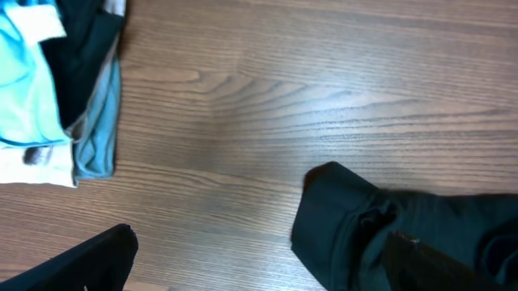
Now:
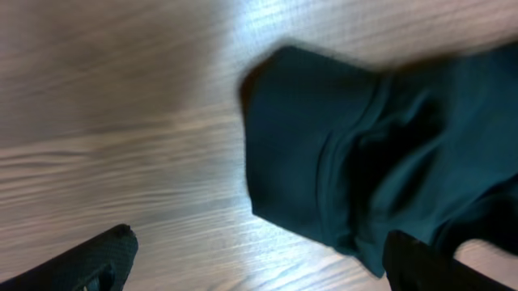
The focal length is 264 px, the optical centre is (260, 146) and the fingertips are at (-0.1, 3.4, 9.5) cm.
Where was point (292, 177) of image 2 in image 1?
[319, 234]
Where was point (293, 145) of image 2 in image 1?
[324, 215]
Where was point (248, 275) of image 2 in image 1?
out of view
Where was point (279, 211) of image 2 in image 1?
[306, 254]
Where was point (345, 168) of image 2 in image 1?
[351, 240]
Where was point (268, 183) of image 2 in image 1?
[304, 234]
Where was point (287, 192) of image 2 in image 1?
[314, 243]
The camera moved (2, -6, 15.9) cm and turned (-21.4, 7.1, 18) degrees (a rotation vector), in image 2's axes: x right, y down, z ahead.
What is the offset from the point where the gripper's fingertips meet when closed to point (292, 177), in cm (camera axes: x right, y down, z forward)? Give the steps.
In image 1: (319, 234)
Lens distortion: small
Corrected for the turn = (319, 234) rotated by (21.4, -7.1, -18) degrees = (292, 117)
Parallax in y = 117 - 177 = -60 px
Pixels from centre = 117 - 146 = -29 px
Depth = (focal length × move down - pixels from centre × move ahead) / parallax = (264 × (-6) - (-29) × 15.9) / (-60) = (-1584 - (-461.1)) / (-60) = -1122.9 / (-60) = 18.7 cm
Right of the camera = (x - centre x) × depth / focal length = (292 - 260) × 18.7 / 264 = 2.3 cm
Down from the camera = (y - centre y) × depth / focal length = (177 - 146) × 18.7 / 264 = 2.2 cm
From the fingertips = (right, down, depth) - fingertips = (2.3, 2.2, 18.7) - (-0.1, 3.4, 9.5) = (2.4, -1.2, 9.2) cm
Between the fingers? no
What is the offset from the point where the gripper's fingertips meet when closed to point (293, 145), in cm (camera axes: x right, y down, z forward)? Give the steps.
In image 1: (324, 215)
Lens distortion: small
Corrected for the turn = (324, 215) rotated by (21.4, -7.1, -18) degrees = (292, 99)
Parallax in y = 99 - 145 = -46 px
Pixels from centre = 99 - 146 = -47 px
Depth = (focal length × move down - pixels from centre × move ahead) / parallax = (264 × (-6) - (-47) × 15.9) / (-46) = (-1584 - (-747.3)) / (-46) = -836.7 / (-46) = 18.2 cm
Right of the camera = (x - centre x) × depth / focal length = (293 - 260) × 18.2 / 264 = 2.3 cm
Down from the camera = (y - centre y) × depth / focal length = (145 - 146) × 18.2 / 264 = -0.1 cm
From the fingertips = (right, down, depth) - fingertips = (2.3, -0.1, 18.2) - (-0.1, 3.4, 9.5) = (2.4, -3.5, 8.7) cm
Between the fingers? no
